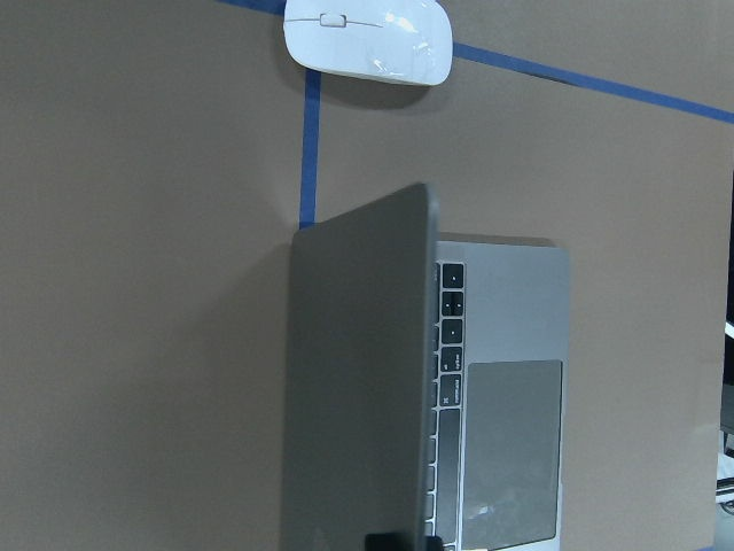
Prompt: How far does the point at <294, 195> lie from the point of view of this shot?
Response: approximately 328 mm

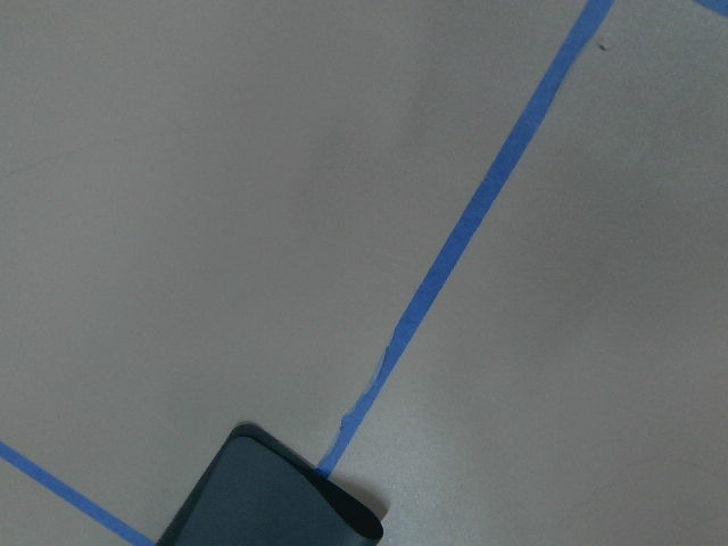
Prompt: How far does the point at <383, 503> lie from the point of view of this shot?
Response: approximately 288 mm

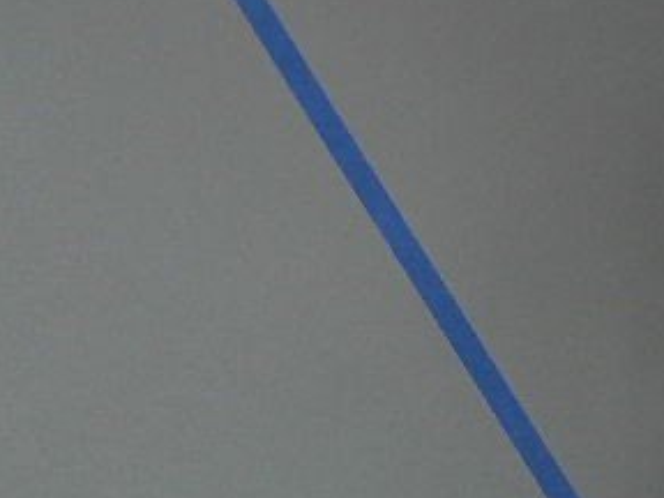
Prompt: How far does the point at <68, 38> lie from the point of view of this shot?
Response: approximately 398 mm

